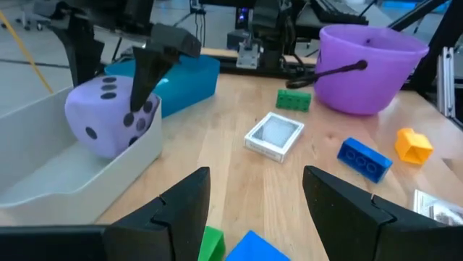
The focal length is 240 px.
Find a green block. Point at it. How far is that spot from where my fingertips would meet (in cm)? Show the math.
Where the fingertips would meet: pixel (255, 174), depth: about 11.0 cm
Green block: pixel (293, 100), depth: about 44.9 cm
Ahead = object depth - fingertip depth = 44.9 - 11.0 = 33.9 cm
Right of the fingertips: about 10.5 cm
Down from the fingertips: about -8.1 cm
Straight-line distance = sqrt(ahead^2 + right^2 + down^2) = sqrt(33.9^2 + 10.5^2 + (-8.1)^2) = 36.4 cm
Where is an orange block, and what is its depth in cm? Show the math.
Location: (414, 147)
Edge pixels: (410, 162), (416, 133)
Span in pixels = sqrt((416 - 410)^2 + (162 - 133)^2) = 30 px
Actual span: about 4.6 cm
Distance from the camera = focal length * actual span / span in pixels = 240 * 4.6 / 30 = 36.8 cm
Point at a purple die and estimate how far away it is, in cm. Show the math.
Location: (106, 127)
Edge pixels: (83, 84), (137, 138)
Span in pixels = sqrt((137 - 83)^2 + (138 - 84)^2) = 76 px
Actual span: about 8.5 cm
Distance from the camera = focal length * actual span / span in pixels = 240 * 8.5 / 76 = 26.8 cm
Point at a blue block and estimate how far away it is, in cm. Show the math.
Location: (364, 159)
Edge pixels: (357, 170), (370, 148)
Span in pixels = sqrt((370 - 357)^2 + (170 - 148)^2) = 26 px
Actual span: about 3.6 cm
Distance from the camera = focal length * actual span / span in pixels = 240 * 3.6 / 26 = 33.2 cm
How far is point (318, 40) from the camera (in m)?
0.823
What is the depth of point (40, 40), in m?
3.254
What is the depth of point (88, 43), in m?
0.280
